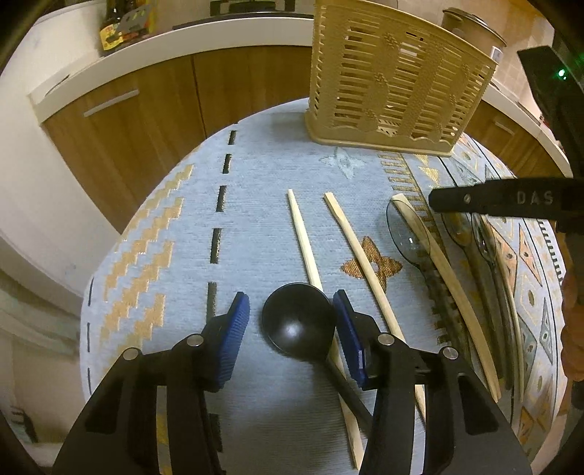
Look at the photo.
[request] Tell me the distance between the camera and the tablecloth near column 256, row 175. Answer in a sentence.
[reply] The depth of the tablecloth near column 256, row 175 is 7.0 inches.
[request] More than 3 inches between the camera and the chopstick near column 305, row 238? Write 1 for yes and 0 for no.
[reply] 1
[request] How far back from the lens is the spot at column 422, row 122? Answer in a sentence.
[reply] The spot at column 422, row 122 is at a depth of 6.8 inches.
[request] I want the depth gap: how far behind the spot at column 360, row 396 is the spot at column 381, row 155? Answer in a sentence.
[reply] The difference in camera distance, the spot at column 381, row 155 minus the spot at column 360, row 396, is 3.9 inches.
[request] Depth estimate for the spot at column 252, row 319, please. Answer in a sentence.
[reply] In this image, the depth of the spot at column 252, row 319 is roughly 4.8 inches.
